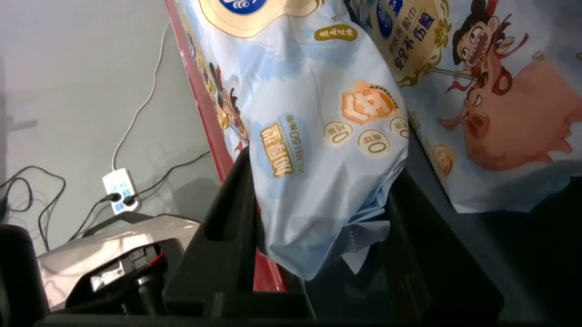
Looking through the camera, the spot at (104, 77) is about 136.0 cm away.
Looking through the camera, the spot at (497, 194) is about 16.6 cm away.
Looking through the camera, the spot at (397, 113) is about 10.2 cm away.
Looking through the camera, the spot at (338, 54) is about 11.1 cm away.
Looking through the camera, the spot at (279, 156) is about 9.2 cm away.
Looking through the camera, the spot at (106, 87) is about 134.0 cm away.
